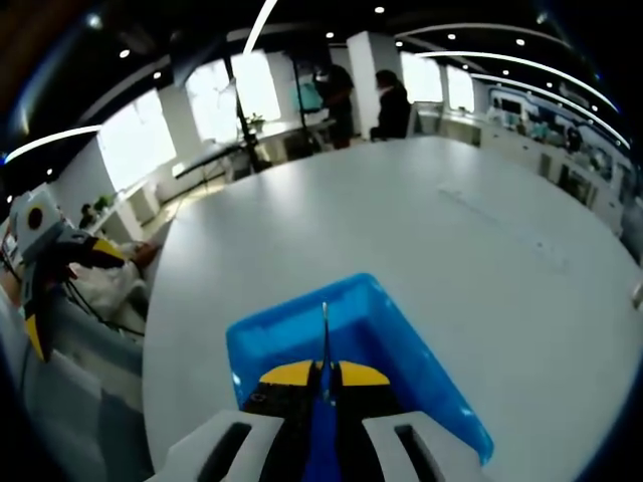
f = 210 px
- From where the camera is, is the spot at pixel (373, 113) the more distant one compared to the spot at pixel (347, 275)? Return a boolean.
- true
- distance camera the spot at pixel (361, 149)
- ~69.1cm
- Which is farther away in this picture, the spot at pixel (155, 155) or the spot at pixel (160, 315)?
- the spot at pixel (155, 155)
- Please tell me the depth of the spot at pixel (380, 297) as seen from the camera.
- ~15.6cm
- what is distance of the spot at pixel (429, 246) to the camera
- ~26.4cm
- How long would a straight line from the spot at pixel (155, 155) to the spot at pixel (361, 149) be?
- ~399.9cm
